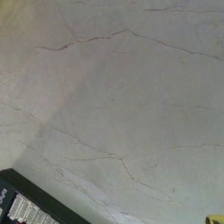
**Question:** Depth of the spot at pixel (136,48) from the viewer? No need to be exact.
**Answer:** 18 cm.

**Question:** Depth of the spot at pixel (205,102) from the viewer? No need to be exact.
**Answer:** 17 cm.

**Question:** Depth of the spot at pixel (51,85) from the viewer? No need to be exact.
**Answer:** 20 cm.

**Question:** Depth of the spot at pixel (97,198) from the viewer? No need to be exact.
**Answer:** 19 cm.

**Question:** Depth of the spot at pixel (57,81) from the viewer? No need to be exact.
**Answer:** 20 cm.

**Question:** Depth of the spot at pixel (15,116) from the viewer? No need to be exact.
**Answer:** 21 cm.

